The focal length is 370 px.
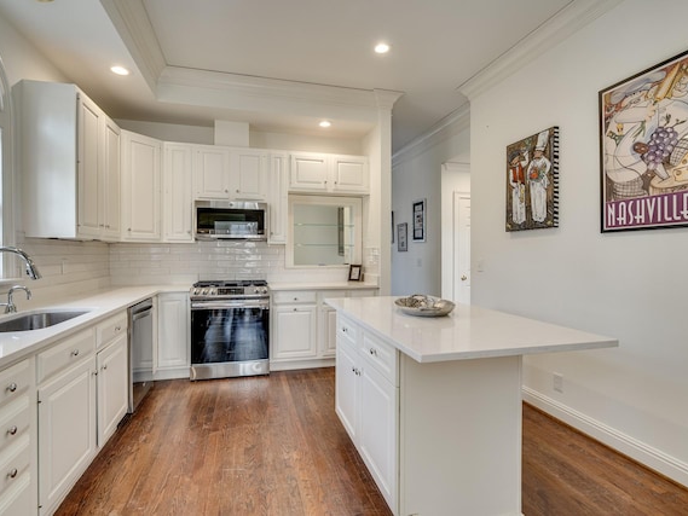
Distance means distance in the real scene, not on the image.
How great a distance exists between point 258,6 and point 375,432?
278cm

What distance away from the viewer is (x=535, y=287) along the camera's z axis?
2.89 m

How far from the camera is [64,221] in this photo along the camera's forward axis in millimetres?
2486

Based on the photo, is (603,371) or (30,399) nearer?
(30,399)

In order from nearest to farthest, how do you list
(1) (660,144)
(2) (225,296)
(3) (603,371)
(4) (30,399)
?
(4) (30,399) < (1) (660,144) < (3) (603,371) < (2) (225,296)

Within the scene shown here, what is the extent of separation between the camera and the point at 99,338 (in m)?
2.17

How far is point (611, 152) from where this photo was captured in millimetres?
2270

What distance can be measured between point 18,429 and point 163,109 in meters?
3.15

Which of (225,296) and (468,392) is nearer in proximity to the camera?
(468,392)

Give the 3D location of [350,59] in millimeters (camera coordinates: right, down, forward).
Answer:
(53, -1734, 3193)

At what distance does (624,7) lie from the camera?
2.21 metres

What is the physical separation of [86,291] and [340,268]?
260cm

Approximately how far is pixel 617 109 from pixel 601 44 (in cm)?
48

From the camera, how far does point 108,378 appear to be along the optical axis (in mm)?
2294

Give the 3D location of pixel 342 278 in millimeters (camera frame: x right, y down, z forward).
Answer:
(-15, 255, 4547)

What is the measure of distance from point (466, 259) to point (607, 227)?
9.11ft

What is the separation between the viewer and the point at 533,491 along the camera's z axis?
6.30ft

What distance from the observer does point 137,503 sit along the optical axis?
1836mm

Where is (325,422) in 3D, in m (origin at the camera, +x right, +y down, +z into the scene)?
(-0.13, 1.22, 2.72)

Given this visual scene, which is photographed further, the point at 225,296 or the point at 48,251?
the point at 225,296

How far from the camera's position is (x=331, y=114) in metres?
3.87

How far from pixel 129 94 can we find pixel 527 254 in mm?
3777

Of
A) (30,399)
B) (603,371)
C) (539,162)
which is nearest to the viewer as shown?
(30,399)
